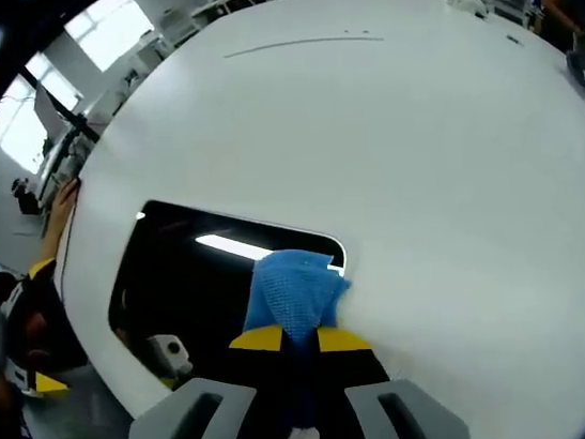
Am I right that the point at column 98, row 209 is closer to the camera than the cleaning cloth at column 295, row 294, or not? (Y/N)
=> N
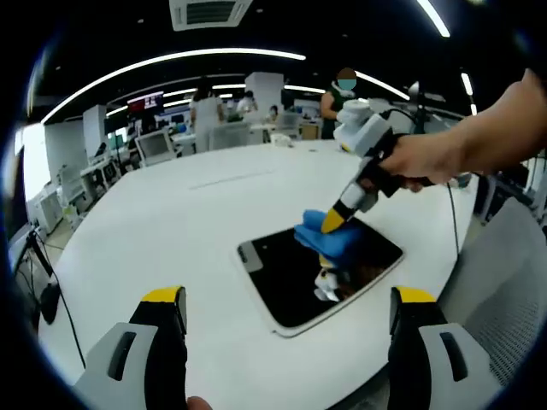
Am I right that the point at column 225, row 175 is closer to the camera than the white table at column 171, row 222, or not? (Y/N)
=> N
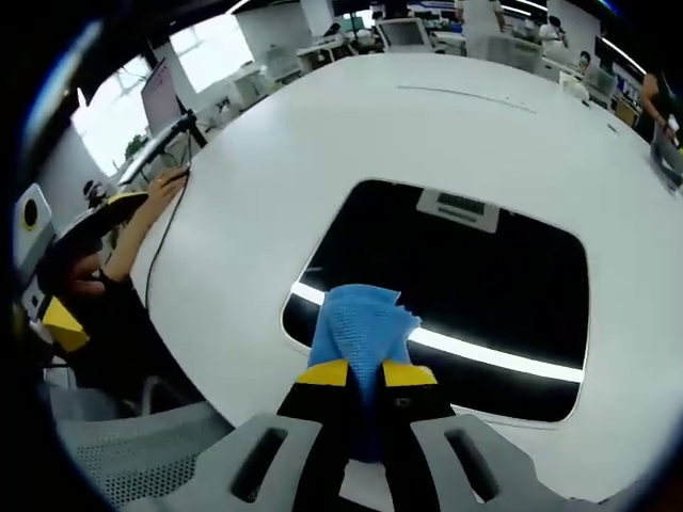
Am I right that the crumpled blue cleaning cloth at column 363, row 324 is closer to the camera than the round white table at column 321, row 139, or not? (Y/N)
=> Y
